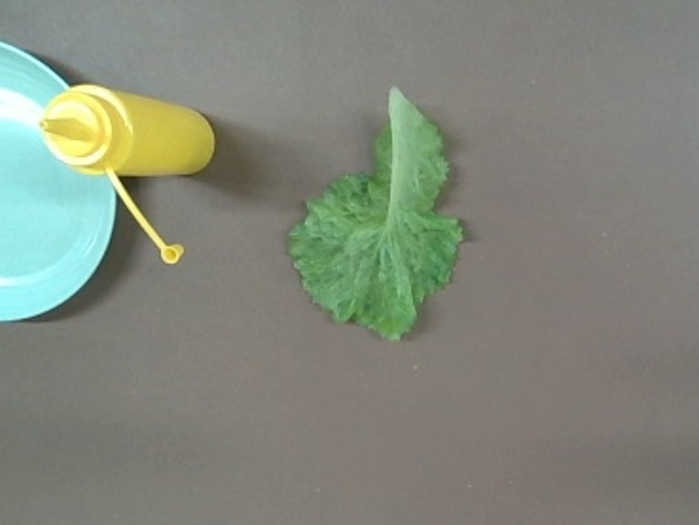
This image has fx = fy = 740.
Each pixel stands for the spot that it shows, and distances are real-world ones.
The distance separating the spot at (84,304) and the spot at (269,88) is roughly 218 mm.
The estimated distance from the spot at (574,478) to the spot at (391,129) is 300 mm.
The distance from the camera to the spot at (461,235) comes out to 532 mm.
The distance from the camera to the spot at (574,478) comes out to 546 mm.
